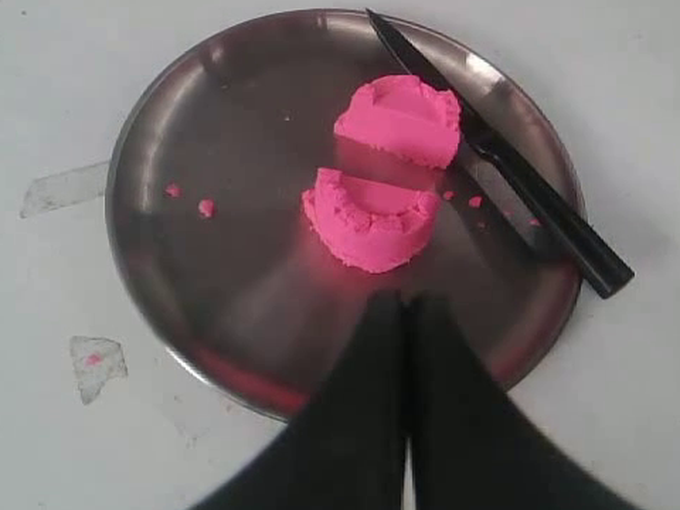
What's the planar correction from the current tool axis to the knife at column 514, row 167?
Go 6.4 cm right and 7.4 cm down.

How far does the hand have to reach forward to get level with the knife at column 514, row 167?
Still 27.2 cm.

